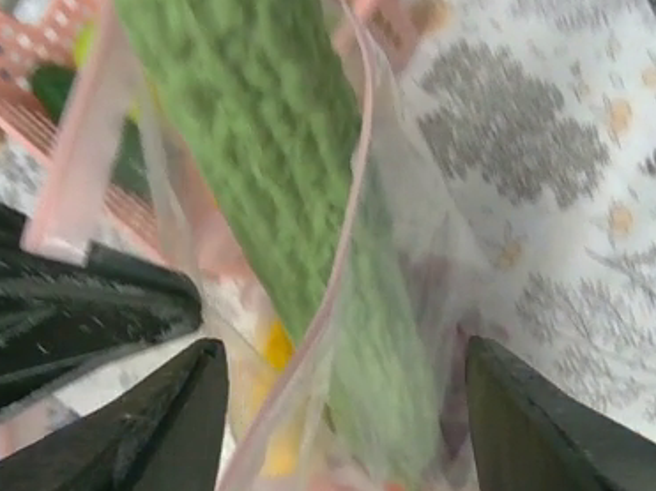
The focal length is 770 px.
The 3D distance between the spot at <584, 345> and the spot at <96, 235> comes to 29 cm.
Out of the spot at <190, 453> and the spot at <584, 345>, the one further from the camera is the spot at <584, 345>.
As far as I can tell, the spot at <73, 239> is 19 cm from the camera.
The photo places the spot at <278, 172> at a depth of 20 cm.
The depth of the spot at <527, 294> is 42 cm.
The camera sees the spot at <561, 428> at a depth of 10 cm.
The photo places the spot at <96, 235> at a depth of 20 cm.
